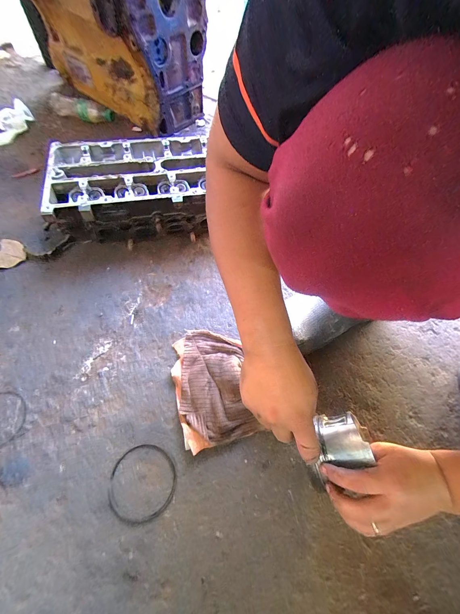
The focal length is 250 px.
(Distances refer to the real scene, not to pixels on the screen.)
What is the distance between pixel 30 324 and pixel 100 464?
0.30 meters

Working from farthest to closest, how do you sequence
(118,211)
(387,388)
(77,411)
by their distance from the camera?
(118,211)
(387,388)
(77,411)

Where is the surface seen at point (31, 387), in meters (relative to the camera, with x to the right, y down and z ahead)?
(-0.339, 0.138, 0.435)

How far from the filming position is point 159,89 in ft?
2.22

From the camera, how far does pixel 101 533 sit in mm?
352

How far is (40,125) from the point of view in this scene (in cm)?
81.1

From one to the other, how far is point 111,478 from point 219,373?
221mm

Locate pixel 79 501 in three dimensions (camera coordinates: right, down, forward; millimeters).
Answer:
(-218, 280, 367)

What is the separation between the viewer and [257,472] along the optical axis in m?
0.40

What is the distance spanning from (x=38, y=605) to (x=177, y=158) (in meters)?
0.75

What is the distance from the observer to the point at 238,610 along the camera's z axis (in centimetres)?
32.5

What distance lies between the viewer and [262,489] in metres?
0.39

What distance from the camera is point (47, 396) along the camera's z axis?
43.1 cm

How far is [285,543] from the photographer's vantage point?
14.12 inches

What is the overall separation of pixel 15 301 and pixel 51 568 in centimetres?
44.4

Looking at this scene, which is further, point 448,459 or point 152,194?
point 152,194

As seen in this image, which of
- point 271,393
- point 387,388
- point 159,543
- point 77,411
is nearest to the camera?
point 271,393

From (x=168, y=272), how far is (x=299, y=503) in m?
0.48

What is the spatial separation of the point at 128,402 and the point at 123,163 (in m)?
0.49

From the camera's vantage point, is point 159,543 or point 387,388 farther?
point 387,388

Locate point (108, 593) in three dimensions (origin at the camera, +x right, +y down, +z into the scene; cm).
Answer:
(-15.6, 36.7, 32.6)

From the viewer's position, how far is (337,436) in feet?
1.13

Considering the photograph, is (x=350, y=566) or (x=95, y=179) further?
(x=95, y=179)
